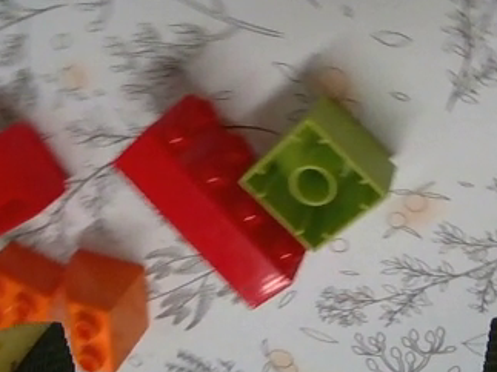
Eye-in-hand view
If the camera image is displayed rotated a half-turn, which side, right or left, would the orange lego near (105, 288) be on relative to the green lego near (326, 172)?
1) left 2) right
2) right

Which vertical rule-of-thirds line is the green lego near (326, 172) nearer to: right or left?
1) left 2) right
2) right

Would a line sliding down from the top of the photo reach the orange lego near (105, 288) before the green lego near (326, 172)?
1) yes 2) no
2) no

